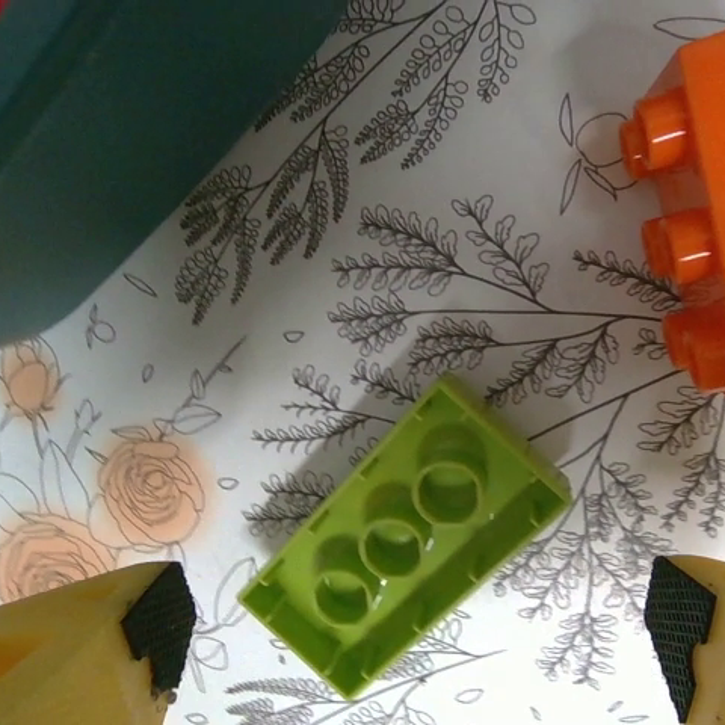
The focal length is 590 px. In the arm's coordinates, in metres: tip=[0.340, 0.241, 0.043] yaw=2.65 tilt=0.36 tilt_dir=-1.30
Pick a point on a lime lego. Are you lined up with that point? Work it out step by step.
Lime lego: pixel (407, 536)
Going straight down, the gripper lands at: (443, 538)
Offset right in the picture: about -0.008 m
Offset up in the picture: about -0.002 m
Picture right, in the arm's axes = (cos(yaw), sin(yaw)) = (cos(2.65), sin(2.65)) = (-0.882, 0.472)
Picture up, in the arm's axes = (-sin(yaw), cos(yaw)) = (-0.472, -0.882)
Move = offset right * picture right + offset up * picture up = -0.008 * (-0.882, 0.472) + (-0.002) * (-0.472, -0.882) = (0.008, -0.002) m
Goal = tip + move = (0.340, 0.241) + (0.008, -0.002) = (0.348, 0.239) m
Length of the move = sqrt(0.008^2 + (-0.002)^2) = 0.008 m
Lined up (within 0.02 m)? 0.008 < 0.02, so yes
